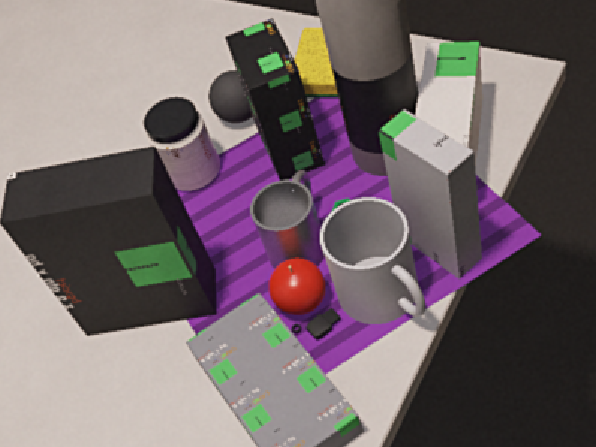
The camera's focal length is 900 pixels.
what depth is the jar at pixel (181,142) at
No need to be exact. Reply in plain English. The jar at pixel (181,142) sits about 1043 mm away.
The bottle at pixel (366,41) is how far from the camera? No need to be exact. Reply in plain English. Roughly 898 mm.
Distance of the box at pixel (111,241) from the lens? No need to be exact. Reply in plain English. Maybe 875 mm.
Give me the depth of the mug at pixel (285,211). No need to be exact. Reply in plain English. About 1011 mm from the camera.
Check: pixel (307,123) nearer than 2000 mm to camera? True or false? True.
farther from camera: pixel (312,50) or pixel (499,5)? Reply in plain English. That would be pixel (499,5).
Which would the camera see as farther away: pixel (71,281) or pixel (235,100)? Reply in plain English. I think pixel (235,100).
